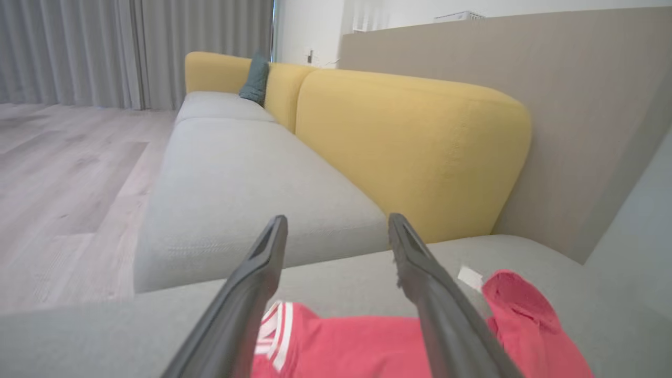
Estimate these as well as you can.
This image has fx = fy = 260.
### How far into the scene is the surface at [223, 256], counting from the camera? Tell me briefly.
The camera sees the surface at [223, 256] at a depth of 46.9 cm.

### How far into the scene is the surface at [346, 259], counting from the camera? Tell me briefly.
The camera sees the surface at [346, 259] at a depth of 45.9 cm.

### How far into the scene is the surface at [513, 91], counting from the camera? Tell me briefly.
The camera sees the surface at [513, 91] at a depth of 72.0 cm.

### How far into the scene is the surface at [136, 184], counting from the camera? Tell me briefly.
The camera sees the surface at [136, 184] at a depth of 128.3 cm.

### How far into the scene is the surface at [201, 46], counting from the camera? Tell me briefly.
The camera sees the surface at [201, 46] at a depth of 286.0 cm.

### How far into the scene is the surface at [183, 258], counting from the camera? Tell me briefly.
The camera sees the surface at [183, 258] at a depth of 44.4 cm.

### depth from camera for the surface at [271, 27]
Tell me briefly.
The estimated depth of the surface at [271, 27] from the camera is 305.3 cm.

